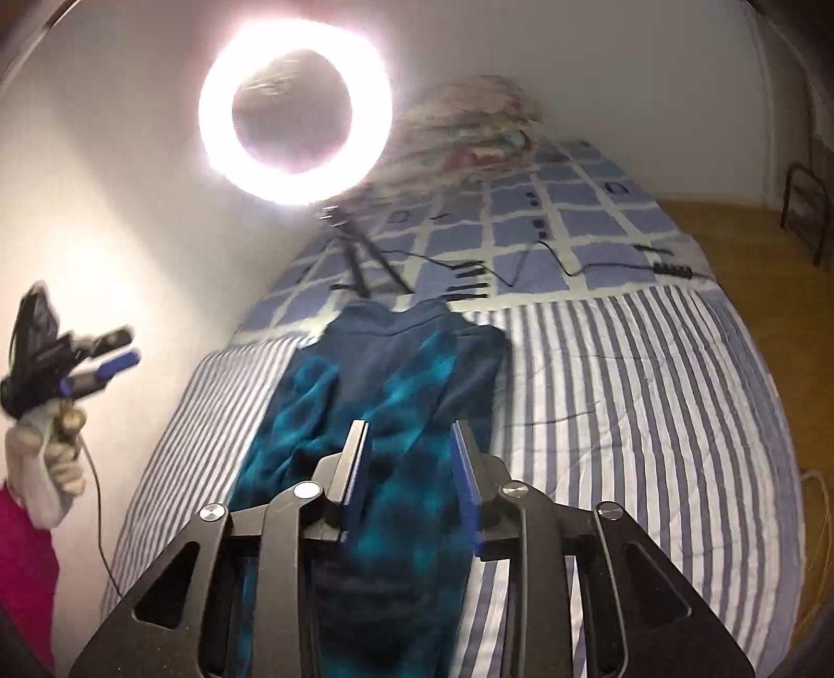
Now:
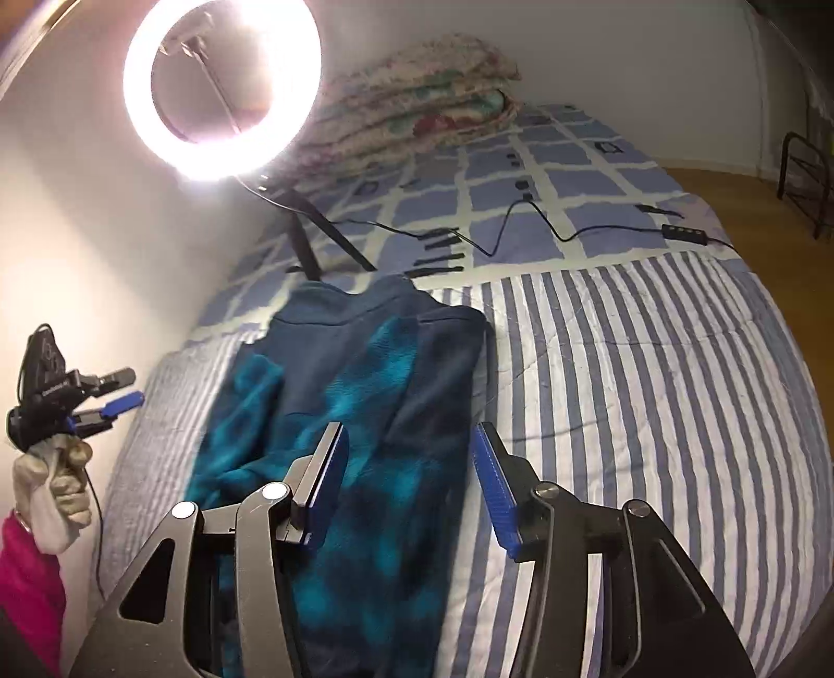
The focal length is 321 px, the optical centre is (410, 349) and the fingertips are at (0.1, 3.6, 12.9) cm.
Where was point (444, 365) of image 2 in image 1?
[476, 368]
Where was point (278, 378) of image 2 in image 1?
[335, 376]
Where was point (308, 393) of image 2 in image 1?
[364, 387]
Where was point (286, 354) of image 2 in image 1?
[341, 357]
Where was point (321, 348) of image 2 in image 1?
[373, 352]
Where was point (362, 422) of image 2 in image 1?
[415, 406]
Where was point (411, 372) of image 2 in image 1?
[451, 372]
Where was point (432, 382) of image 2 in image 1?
[468, 379]
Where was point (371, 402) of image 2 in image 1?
[422, 392]
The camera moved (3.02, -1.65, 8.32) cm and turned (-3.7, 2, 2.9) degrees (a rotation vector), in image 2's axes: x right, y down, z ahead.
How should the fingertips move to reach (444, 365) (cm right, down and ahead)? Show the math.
In image 1: (476, 368)
Lens distortion: small
Without the rotation = (476, 368) rotated by (3.7, -2, -2.9) degrees = (465, 344)
Shift in x = 465 − 444 = 21 px
Pixels from centre = 465 − 410 = 55 px
Depth = (focal length × move right − pixels from centre × move ahead) ÷ shift = (321 × 3.02 − 55 × 8.32) ÷ 21 = (969.42 − 457.6) ÷ 21 = 511.82 ÷ 21 = 24.4 cm
Right of the camera = (x − centre x) × depth ÷ focal length = (444 − 410) × 24.4 ÷ 321 = 2.6 cm
Down from the camera = (y − centre y) × depth ÷ focal length = (365 − 349) × 24.4 ÷ 321 = 1.2 cm
From the fingertips = (right, down, depth) − fingertips = (2.6, 1.2, 24.4) − (0.1, 3.6, 12.9) = (2.5, -2.4, 11.5) cm
Between the fingers? no
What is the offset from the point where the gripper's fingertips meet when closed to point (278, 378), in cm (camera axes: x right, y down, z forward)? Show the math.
In image 1: (335, 376)
Lens distortion: too large to triangulate
Depth ≈ 31.2 cm
Right of the camera ≈ -13.7 cm
Down from the camera ≈ 3.1 cm
From the fingertips = (right, down, depth) − fingertips = (-13.7, 3.1, 31.2) − (0.1, 3.6, 12.9) = (-13.8, -0.5, 18.3) cm
Between the fingers? no
